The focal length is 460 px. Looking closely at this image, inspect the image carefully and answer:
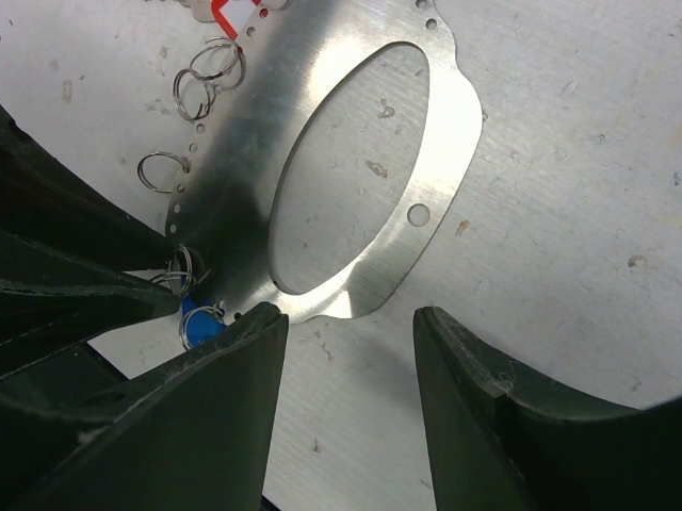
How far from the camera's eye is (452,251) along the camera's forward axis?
183 millimetres

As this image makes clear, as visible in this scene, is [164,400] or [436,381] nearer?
[164,400]

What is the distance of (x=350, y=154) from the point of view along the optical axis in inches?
7.67

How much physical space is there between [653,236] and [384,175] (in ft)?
0.33

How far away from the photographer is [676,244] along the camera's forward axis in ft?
0.51

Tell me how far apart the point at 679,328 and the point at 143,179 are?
0.24m

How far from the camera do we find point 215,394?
8.2 cm

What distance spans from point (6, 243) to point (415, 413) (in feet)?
0.50

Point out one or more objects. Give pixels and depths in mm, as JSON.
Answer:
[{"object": "white table", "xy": [633, 160], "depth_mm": 159}]

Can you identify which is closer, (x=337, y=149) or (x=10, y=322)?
(x=10, y=322)

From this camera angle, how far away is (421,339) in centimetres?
13.5

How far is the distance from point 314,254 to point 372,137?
5.5 centimetres

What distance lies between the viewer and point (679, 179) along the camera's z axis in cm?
15.5

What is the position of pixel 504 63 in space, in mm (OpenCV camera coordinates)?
(62, -73, 172)

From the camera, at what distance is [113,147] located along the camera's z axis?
237 mm

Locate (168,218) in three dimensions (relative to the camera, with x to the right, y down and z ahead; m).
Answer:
(-0.083, -0.018, 0.227)

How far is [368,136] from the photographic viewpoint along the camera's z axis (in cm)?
19.2

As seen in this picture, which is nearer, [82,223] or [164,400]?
[164,400]
